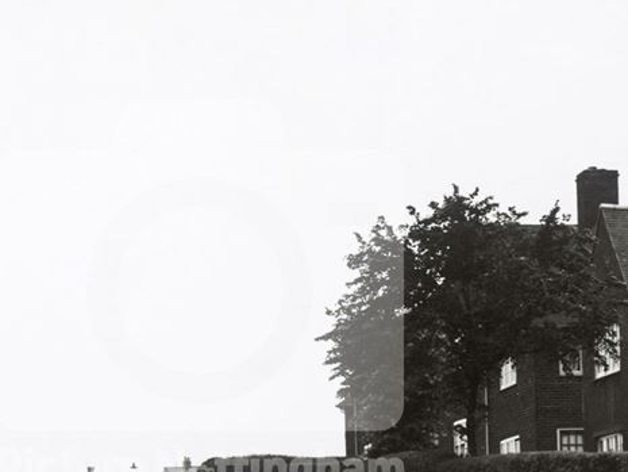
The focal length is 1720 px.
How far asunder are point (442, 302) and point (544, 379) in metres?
13.7

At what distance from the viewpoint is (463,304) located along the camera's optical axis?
39502mm

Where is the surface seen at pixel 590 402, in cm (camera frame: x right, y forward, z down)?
(802, 5028, 483)

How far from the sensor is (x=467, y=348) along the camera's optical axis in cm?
4010

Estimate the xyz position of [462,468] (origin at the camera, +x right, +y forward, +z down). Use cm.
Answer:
(322, 3733, 504)

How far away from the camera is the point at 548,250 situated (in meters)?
40.7

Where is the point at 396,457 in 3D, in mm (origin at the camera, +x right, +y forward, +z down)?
(1978, 41277, 5320)

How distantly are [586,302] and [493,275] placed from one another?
257cm

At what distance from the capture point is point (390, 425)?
4299 cm

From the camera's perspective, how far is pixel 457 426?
48.1m

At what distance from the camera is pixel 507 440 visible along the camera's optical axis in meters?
55.8

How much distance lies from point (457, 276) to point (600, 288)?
3.73m

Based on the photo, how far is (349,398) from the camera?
150 feet

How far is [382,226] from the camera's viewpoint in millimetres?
43214

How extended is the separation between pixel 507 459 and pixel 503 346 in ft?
16.1

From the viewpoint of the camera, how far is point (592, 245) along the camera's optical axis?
4709cm

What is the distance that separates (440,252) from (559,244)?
2822 mm

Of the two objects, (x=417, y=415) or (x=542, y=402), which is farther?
(x=542, y=402)

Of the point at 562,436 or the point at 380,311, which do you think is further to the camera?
the point at 562,436

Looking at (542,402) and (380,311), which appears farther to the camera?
(542,402)

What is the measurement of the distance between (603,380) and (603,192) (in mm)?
9743
